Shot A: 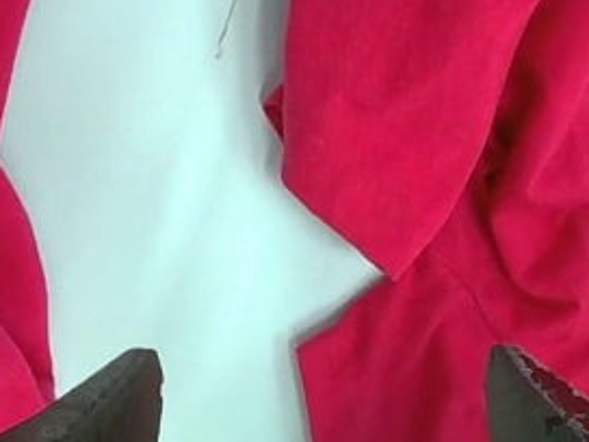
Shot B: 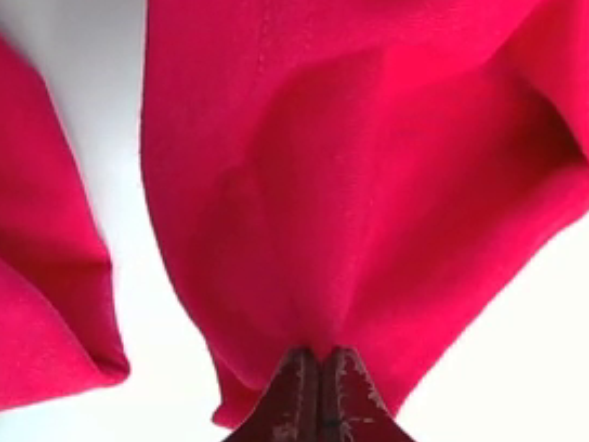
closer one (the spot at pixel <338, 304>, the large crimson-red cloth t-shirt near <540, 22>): The spot at pixel <338, 304>
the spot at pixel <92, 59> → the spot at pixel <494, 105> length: 0.102 m
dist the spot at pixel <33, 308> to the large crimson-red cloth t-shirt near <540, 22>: 0.141 m
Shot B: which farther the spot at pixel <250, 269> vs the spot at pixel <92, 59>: The spot at pixel <92, 59>
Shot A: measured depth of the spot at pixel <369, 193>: 0.297 m
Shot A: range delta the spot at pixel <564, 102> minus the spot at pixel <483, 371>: -0.057 m
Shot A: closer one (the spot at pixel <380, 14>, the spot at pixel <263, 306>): The spot at pixel <380, 14>
